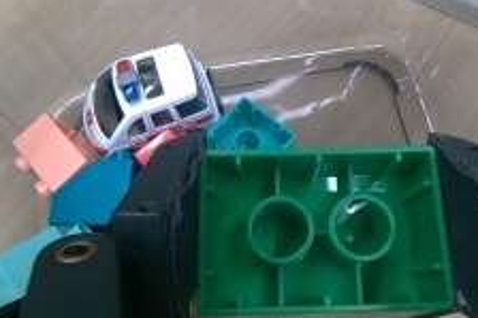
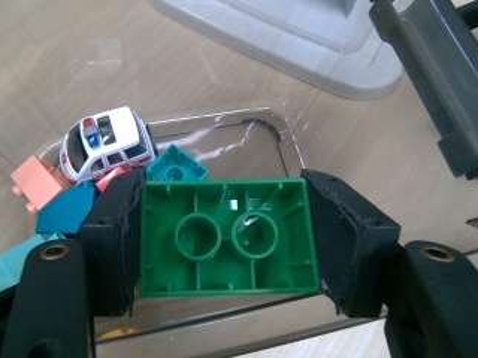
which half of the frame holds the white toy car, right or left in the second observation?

left

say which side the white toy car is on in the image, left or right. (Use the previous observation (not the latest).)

left

